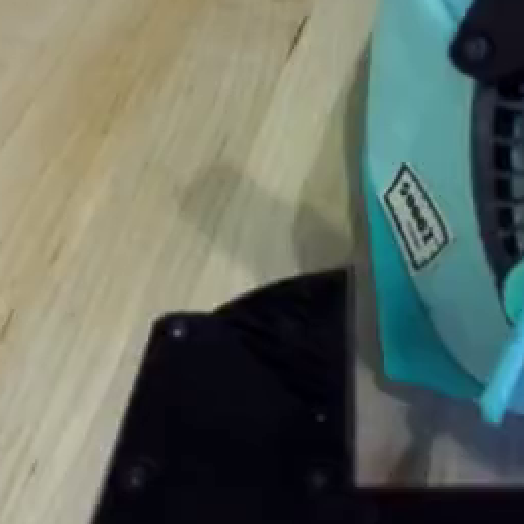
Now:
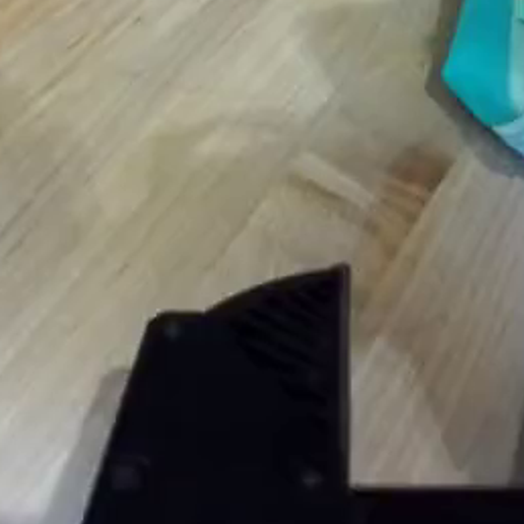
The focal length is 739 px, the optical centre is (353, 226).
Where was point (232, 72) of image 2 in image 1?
hidden
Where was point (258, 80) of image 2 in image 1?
hidden
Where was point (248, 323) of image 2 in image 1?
on the gripper
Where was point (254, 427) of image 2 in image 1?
on the gripper
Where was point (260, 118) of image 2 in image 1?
hidden
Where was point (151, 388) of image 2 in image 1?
on the gripper
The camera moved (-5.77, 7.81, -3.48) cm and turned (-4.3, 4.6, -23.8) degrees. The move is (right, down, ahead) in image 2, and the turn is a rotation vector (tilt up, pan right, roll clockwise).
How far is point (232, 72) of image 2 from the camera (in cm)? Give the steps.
Same point in image 1: hidden, so can't triangulate
Estimated depth ≈ 25.6 cm
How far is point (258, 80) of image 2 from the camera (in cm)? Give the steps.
Same point in image 1: hidden, so can't triangulate
Estimated depth ≈ 25.9 cm
